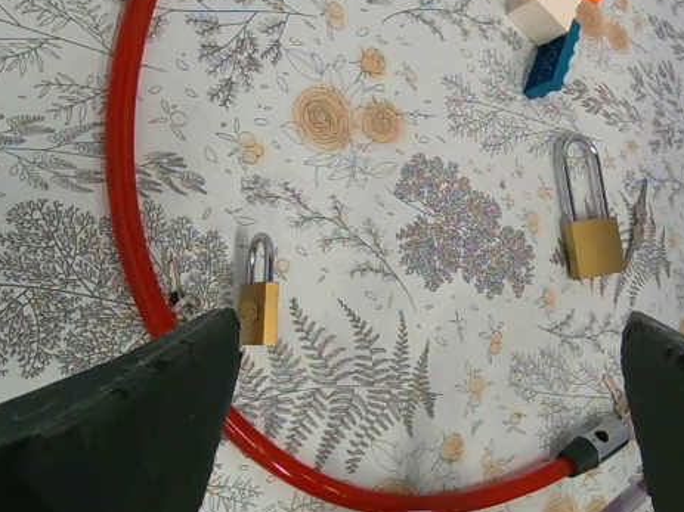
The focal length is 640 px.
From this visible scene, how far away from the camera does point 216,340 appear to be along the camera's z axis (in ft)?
0.457

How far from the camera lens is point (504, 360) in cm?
43.1

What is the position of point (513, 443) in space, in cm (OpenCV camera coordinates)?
(11.8, 12.9, 42.7)

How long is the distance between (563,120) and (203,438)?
0.437 m

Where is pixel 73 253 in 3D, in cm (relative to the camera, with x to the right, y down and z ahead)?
(-12.2, -0.2, 31.3)

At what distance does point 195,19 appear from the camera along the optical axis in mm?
353

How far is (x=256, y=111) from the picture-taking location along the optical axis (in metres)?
0.364

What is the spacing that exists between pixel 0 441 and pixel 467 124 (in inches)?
15.73

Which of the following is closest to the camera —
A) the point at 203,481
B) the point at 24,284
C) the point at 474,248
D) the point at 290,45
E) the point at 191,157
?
the point at 203,481

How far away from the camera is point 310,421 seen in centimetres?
35.9

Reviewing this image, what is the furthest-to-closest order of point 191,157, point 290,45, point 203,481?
1. point 290,45
2. point 191,157
3. point 203,481

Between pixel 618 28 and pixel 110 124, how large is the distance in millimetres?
446

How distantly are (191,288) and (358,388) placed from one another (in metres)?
0.112

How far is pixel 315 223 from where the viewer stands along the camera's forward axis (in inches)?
14.72

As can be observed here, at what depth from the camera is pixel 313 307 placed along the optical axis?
1.208 feet

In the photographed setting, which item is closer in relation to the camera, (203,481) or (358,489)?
(203,481)

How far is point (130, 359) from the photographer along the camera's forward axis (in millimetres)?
117

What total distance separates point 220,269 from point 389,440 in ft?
0.469

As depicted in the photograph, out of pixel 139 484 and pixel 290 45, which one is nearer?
pixel 139 484

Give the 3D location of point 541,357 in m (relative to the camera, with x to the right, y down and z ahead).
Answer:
(0.146, 0.075, 0.450)

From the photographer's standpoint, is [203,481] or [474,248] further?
[474,248]

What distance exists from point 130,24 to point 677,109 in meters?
0.495

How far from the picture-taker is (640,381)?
126 millimetres
